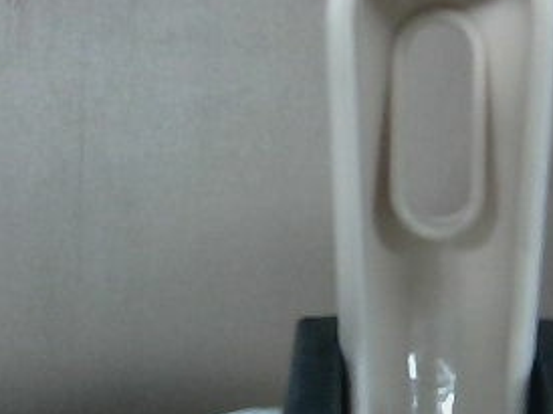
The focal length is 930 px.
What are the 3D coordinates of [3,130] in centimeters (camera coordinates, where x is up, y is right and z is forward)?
(2.0, -7.0, 24.5)

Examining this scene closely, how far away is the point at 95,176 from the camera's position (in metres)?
0.241

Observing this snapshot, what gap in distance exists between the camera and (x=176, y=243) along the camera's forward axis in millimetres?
237

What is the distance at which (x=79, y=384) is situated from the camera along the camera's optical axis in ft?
0.785

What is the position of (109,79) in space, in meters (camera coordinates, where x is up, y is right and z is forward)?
(0.033, -0.042, 0.242)

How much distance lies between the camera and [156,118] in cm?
24.0

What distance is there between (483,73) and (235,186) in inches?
3.35

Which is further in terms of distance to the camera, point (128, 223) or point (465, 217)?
point (128, 223)

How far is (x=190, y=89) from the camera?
239mm

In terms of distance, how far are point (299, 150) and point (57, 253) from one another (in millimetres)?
66

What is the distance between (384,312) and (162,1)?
0.117 meters

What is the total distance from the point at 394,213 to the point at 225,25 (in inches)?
3.77

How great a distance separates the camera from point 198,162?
0.238 metres

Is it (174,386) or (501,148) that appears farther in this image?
(174,386)

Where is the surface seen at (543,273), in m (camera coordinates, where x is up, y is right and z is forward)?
(-0.016, 0.065, 0.225)

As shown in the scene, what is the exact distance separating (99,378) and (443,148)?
0.336 feet

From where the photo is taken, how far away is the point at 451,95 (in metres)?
0.228

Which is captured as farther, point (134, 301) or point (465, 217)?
point (134, 301)

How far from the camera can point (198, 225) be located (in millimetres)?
237

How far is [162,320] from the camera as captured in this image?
9.33 inches
